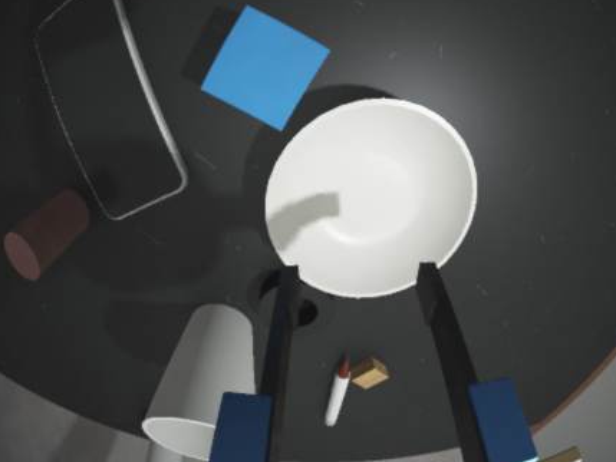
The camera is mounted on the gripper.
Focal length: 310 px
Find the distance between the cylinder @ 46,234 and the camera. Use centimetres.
15 cm.
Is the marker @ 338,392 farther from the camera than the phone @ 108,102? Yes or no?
Yes.
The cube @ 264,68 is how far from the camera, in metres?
0.12 m.
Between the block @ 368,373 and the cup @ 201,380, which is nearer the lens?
The cup.
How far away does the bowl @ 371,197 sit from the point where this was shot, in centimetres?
19 cm.
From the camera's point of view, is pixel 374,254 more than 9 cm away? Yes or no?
Yes.
